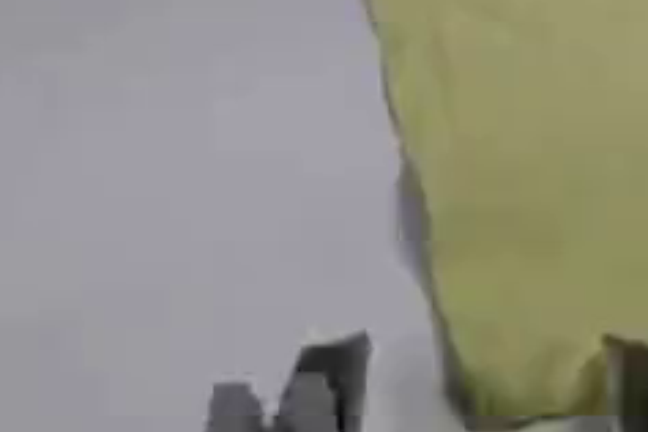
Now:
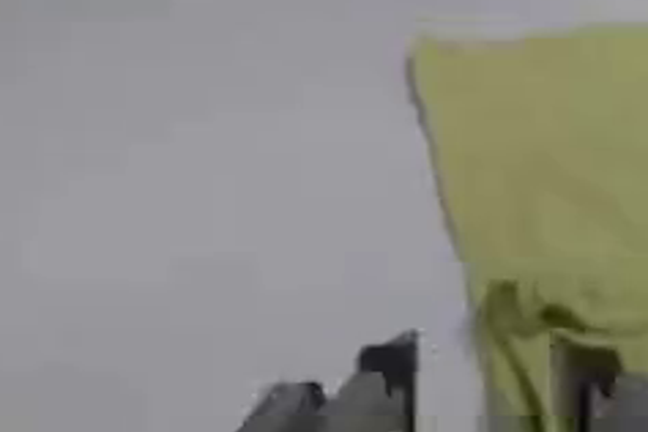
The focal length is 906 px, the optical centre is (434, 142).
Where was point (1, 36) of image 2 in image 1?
out of view
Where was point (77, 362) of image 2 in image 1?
out of view
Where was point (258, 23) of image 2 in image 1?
[132, 3]
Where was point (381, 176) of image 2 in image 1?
[235, 173]
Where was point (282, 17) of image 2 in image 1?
out of view
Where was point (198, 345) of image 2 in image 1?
out of view
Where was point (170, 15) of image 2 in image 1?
out of view
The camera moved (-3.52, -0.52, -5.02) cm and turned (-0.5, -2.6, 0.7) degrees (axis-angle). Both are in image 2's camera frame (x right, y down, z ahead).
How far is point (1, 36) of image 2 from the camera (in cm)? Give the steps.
Same point in image 1: out of view, so can't triangulate
Depth by eye ≈ 54.1 cm
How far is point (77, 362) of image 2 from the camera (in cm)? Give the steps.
Same point in image 1: out of view, so can't triangulate
Depth by eye ≈ 29.9 cm
